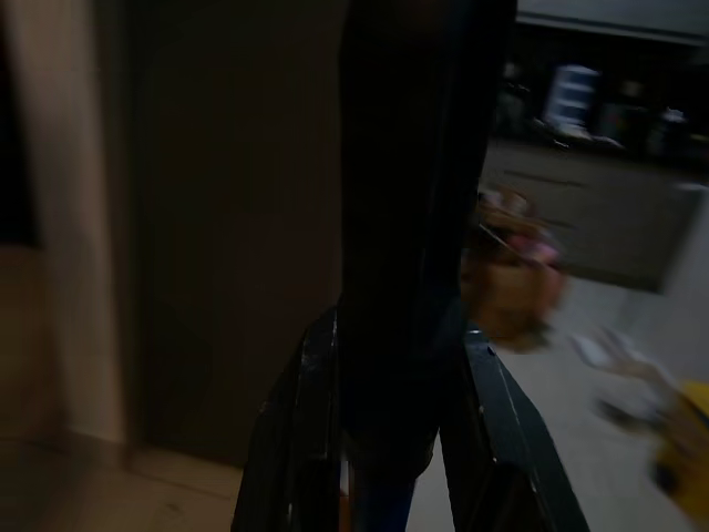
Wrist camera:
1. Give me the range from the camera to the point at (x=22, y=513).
It's about 0.784 meters away.
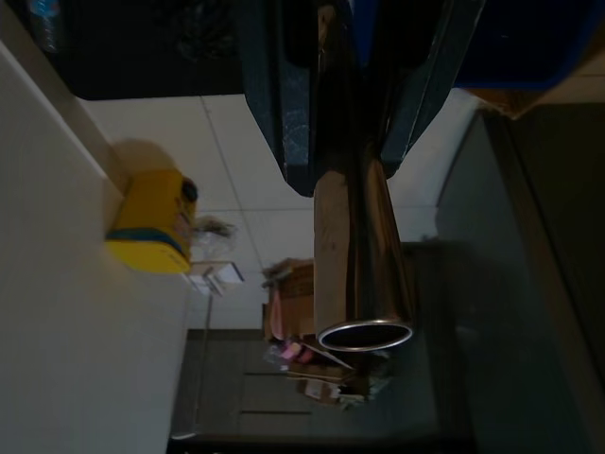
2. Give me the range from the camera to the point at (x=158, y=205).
It's about 1.005 meters away.
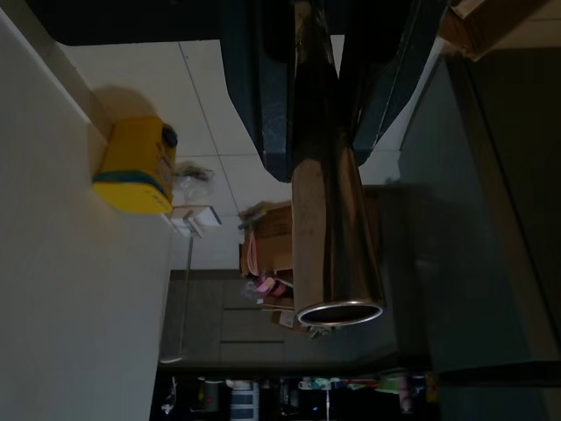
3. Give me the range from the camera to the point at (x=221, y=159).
It's about 1.231 meters away.
